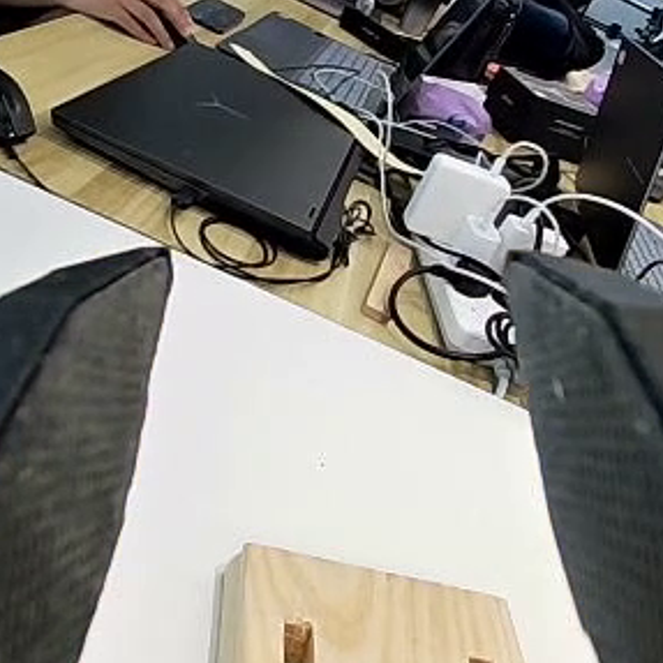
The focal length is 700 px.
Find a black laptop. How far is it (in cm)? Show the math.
Position in the image: (202, 125)
Edge pixels: (115, 78), (345, 202)
Apparent size = √((345 − 115)² + (202 − 78)²) = 261 px
True size ≈ 25.0 cm
Distance = focal length × true size ÷ apparent size = 700 × 25.0 ÷ 261 = 67.0 cm
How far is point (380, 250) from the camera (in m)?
0.67
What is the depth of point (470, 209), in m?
0.64
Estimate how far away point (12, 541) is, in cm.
6.1
